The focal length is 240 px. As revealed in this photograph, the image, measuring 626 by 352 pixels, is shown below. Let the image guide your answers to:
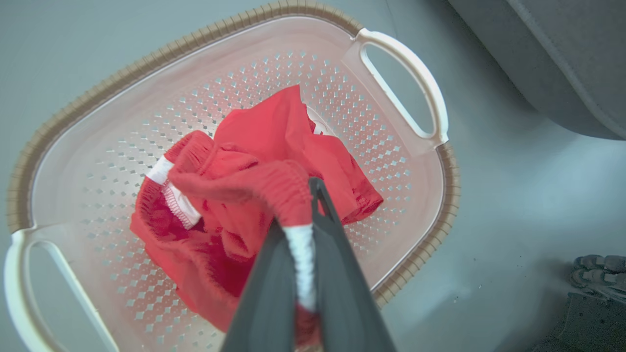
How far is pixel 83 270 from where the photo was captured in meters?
0.161

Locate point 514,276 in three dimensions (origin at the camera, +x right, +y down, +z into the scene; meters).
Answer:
(0.301, 0.162, 0.342)

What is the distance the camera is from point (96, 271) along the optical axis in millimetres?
170

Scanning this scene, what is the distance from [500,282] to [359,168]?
0.284 metres

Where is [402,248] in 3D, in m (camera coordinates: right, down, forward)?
(0.069, 0.061, 0.182)

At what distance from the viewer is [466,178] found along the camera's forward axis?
1.164 feet

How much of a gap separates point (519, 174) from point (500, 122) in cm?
8.8

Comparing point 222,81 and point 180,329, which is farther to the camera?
point 222,81

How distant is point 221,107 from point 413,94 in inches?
11.11

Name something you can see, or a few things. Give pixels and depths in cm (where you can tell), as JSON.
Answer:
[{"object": "clothing", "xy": [274, 142]}, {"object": "basket", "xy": [135, 72], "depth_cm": 17.4}]

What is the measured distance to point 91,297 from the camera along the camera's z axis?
0.155 meters

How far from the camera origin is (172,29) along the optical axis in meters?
0.341

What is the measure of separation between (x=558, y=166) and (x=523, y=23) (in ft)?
0.810

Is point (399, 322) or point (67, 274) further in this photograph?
point (399, 322)

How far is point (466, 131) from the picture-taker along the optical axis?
0.366 metres

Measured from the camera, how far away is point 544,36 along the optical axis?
263 millimetres

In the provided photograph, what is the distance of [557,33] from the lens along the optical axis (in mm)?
249

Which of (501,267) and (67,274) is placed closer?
(67,274)
